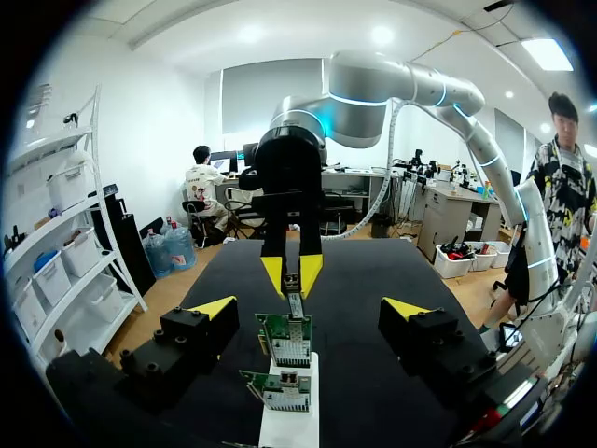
### Along the viewing direction, how far away is the spot at (409, 229)?
1: 8.5 feet
2: 4.2 feet
3: 17.3 feet
4: 2.1 feet
1: 8.5 feet

### Along the viewing direction, how far away is the spot at (408, 149)?
1: 85.0 feet
2: 18.4 feet
3: 39.6 feet
4: 8.6 feet
4: 8.6 feet

### Along the viewing direction, how far away is the spot at (426, 168)?
1: 2.8 feet
2: 0.7 feet
3: 1.4 feet
4: 5.8 feet
4: 5.8 feet

### Along the viewing direction, how far away is the spot at (278, 254)?
1: 1.4 feet
2: 0.3 feet
3: 0.2 feet
4: 0.7 feet
4: 0.7 feet

